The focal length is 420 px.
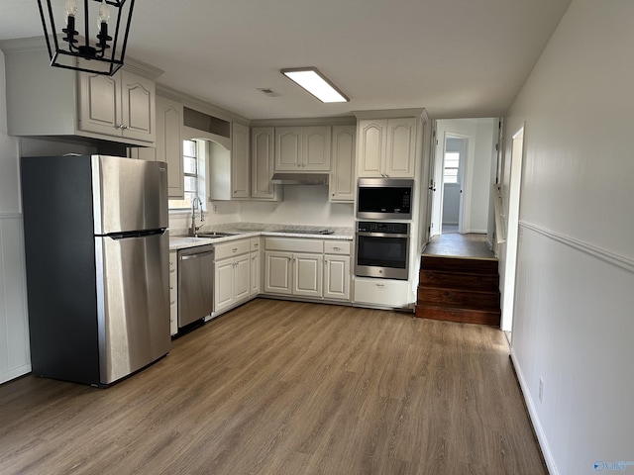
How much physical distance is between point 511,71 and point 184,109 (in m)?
3.33

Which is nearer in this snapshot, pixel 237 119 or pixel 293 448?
pixel 293 448

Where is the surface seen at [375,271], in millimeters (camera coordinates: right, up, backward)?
(726, -421, -5141)

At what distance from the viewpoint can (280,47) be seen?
2.88 m

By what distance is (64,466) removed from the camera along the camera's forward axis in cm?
212

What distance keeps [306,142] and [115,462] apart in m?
4.29

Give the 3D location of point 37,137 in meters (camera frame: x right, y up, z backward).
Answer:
(-2.08, 0.75, -3.11)

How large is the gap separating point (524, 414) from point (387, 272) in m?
2.54

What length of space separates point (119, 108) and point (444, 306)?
12.8ft

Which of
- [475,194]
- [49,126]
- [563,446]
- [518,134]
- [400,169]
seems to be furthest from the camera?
[475,194]

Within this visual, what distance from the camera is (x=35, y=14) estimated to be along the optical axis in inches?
95.8

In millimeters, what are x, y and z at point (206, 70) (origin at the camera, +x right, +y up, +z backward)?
(-918, 1387, -3469)

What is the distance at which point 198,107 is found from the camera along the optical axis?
15.1 feet

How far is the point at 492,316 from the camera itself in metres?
4.66

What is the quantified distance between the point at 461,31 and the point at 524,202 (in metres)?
1.45

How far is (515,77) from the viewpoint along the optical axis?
11.5 feet

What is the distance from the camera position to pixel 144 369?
10.8 feet

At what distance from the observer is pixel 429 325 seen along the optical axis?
462 cm

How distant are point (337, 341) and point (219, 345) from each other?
3.64ft

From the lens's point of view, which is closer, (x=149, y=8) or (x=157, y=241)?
(x=149, y=8)

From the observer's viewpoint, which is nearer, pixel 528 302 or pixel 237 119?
pixel 528 302

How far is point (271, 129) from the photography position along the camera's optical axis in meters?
5.70

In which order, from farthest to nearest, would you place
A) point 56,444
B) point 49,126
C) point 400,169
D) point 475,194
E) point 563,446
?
point 475,194
point 400,169
point 49,126
point 56,444
point 563,446
